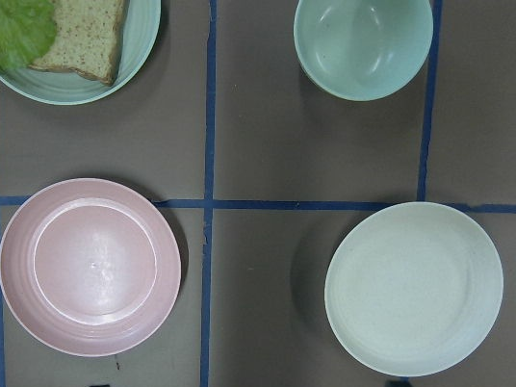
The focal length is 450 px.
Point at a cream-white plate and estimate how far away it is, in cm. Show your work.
Location: (413, 289)
Edge pixels: (413, 202), (413, 376)
Size in pixels = 376 - 202 = 174 px
Physical size ≈ 20.0 cm
Distance from the camera = focal length · physical size / size in pixels = 450 · 20.0 / 174 = 51.7 cm
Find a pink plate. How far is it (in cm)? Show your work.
Location: (89, 266)
Edge pixels: (89, 178), (89, 356)
Size in pixels = 356 - 178 = 178 px
Physical size ≈ 20.4 cm
Distance from the camera = focal length · physical size / size in pixels = 450 · 20.4 / 178 = 51.6 cm
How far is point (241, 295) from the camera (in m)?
0.523
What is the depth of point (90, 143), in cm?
49.8
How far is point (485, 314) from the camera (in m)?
0.505
